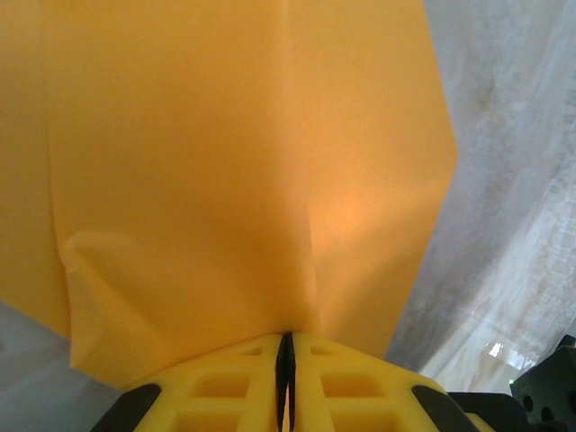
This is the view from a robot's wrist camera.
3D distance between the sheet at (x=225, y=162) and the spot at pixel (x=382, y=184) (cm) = 5
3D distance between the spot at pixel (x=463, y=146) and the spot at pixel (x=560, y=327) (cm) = 38
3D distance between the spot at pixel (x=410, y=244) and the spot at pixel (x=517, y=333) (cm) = 21
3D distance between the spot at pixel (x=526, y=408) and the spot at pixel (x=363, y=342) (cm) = 7
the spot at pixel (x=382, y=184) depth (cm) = 10
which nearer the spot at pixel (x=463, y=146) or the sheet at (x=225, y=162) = sheet at (x=225, y=162)
